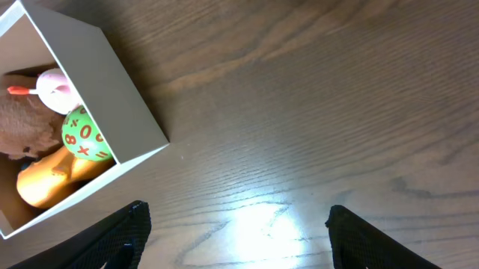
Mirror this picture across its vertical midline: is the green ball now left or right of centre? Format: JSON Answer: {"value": "right"}
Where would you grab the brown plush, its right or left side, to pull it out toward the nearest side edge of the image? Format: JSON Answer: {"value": "left"}
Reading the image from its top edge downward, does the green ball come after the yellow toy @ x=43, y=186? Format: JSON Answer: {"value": "no"}
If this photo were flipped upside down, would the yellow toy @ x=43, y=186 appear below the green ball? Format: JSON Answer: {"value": "no"}
